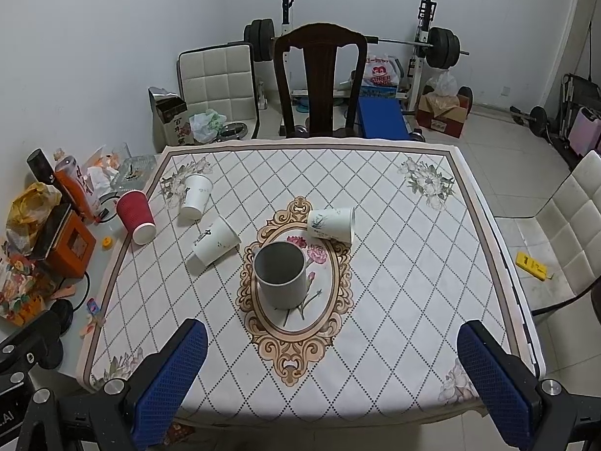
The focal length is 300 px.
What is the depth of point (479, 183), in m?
1.835
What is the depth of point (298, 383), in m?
0.433
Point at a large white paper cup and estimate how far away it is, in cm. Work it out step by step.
Pixel: (329, 222)
Edges: (308, 223), (353, 226)
Size in pixels = √((353 - 308)² + (226 - 223)²) = 45 px
Physical size ≈ 8.7 cm
Distance from the camera = focal length × physical size / size in pixels = 300 × 8.7 / 45 = 58.0 cm
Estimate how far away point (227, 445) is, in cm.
83.4
